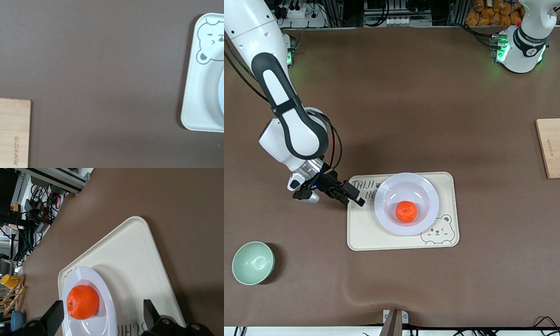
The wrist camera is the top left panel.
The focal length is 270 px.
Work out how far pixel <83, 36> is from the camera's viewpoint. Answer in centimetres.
Approximately 58.8 centimetres.

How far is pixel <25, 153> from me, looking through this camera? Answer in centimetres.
The depth is 57.0 centimetres.

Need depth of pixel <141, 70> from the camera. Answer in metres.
Roughly 0.619 metres.

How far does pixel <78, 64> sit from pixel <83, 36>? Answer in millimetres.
I'd say 61 millimetres.

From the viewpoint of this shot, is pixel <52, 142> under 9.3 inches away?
No

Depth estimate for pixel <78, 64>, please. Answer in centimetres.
Its depth is about 59.1 centimetres.

